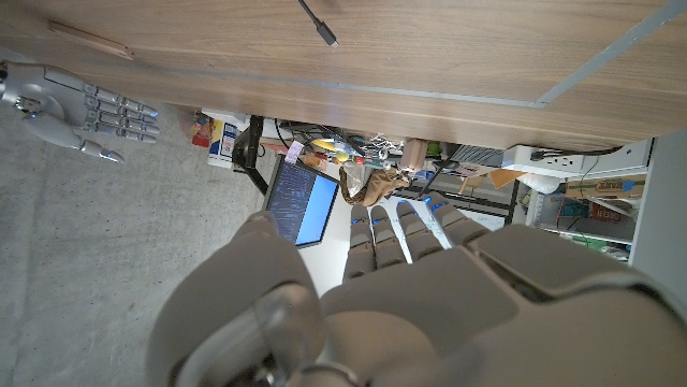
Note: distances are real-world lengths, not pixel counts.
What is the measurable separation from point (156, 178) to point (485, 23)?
4.342ft

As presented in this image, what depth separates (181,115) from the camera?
3.823 ft

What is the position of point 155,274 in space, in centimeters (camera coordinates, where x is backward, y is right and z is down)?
(-117.2, -93.4, 31.3)

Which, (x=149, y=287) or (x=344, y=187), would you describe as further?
(x=344, y=187)

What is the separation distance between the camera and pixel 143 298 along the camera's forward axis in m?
1.14

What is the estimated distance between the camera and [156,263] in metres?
1.17

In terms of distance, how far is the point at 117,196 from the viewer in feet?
3.14

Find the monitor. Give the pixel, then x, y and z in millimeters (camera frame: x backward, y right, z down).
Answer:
(298,199), at (-1045, -200, -24)

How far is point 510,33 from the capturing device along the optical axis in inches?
10.11

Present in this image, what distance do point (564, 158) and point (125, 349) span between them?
175.6 cm

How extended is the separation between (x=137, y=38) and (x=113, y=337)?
3.876 feet

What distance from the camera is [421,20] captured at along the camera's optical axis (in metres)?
0.26

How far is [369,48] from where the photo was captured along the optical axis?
1.085ft

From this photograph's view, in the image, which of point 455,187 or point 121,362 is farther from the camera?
point 455,187

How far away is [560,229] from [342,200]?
181.6 cm

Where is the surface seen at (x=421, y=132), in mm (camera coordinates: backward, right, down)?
(-632, 204, -177)

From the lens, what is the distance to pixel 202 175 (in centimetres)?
134.8

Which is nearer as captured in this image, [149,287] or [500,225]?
[149,287]
